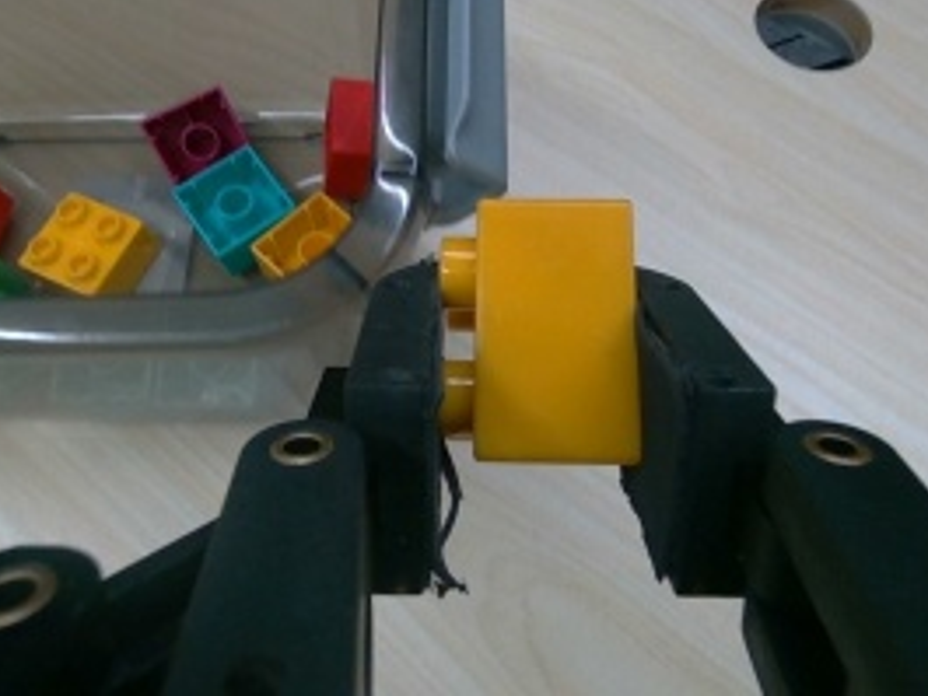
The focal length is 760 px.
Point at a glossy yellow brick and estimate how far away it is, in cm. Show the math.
Pixel: (92, 250)
Endpoints: (44, 225), (141, 274)
Size in pixels = √((141 - 44)² + (274 - 225)²) = 109 px
True size ≈ 3.7 cm
Distance = focal length × true size / size in pixels = 760 × 3.7 / 109 = 25.8 cm
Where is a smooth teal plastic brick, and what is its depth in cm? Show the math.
Pixel: (232, 197)
Endpoints: (200, 236), (280, 186)
Size in pixels = √((280 - 200)² + (236 - 186)²) = 94 px
True size ≈ 3.3 cm
Distance = focal length × true size / size in pixels = 760 × 3.3 / 94 = 26.7 cm
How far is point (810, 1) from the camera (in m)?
0.346
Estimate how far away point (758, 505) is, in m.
0.075
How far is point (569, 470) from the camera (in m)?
0.251
